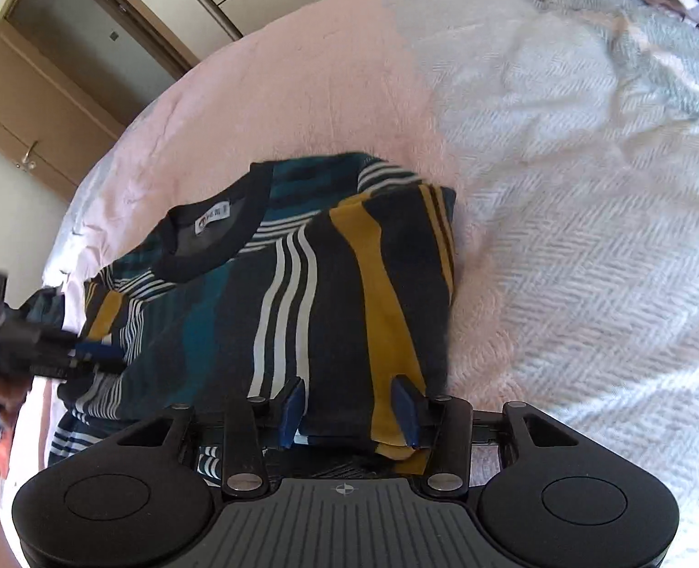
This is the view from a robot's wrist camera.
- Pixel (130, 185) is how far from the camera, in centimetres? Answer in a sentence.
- The depth of pixel (130, 185) is 60.5 centimeters.
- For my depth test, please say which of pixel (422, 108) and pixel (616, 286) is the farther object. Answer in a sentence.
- As for pixel (422, 108) and pixel (616, 286), the farther away is pixel (422, 108).
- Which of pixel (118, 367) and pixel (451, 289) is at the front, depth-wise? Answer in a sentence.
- Looking at pixel (118, 367) and pixel (451, 289), what sits nearer the lens is pixel (451, 289).
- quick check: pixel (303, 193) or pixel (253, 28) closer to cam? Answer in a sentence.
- Between pixel (303, 193) and pixel (253, 28), the one more in the foreground is pixel (303, 193).
